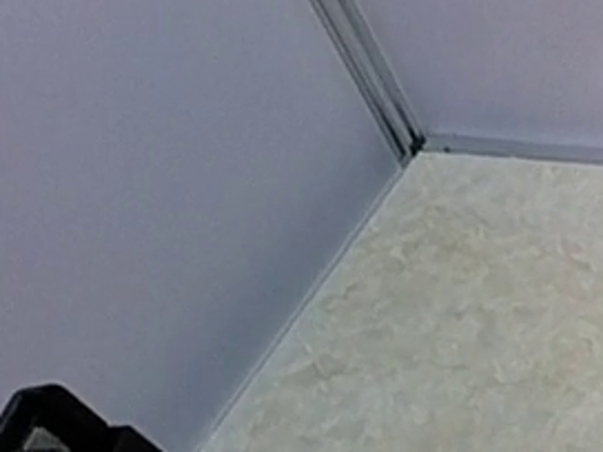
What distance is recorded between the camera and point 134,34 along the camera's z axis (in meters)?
0.646

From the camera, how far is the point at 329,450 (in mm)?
604

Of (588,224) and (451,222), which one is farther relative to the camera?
(451,222)

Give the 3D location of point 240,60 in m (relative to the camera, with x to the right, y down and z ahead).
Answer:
(-0.061, -0.162, 0.730)

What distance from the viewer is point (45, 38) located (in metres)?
0.587

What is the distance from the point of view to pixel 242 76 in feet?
2.410

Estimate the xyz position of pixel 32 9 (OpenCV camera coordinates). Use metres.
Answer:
(-0.221, -0.176, 0.575)

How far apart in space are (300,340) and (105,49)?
32.4cm

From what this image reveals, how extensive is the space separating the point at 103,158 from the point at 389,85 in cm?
35.3

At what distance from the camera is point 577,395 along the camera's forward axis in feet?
1.711

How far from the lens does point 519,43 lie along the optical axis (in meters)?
0.684

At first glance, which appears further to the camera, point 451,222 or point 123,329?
point 451,222

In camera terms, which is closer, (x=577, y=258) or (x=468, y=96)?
(x=577, y=258)

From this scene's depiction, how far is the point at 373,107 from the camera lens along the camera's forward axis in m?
0.863

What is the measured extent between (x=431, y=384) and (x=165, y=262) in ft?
0.872

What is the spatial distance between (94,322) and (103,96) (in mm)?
196

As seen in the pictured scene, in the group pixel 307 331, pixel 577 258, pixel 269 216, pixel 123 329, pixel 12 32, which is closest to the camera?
pixel 12 32

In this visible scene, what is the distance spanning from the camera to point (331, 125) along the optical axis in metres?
0.823

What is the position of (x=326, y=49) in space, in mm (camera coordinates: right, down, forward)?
(27, -192, 811)

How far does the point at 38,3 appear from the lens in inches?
22.76

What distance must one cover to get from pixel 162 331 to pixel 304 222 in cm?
20.2

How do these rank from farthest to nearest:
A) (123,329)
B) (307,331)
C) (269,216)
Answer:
1. (269,216)
2. (307,331)
3. (123,329)

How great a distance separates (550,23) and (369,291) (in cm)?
30.4
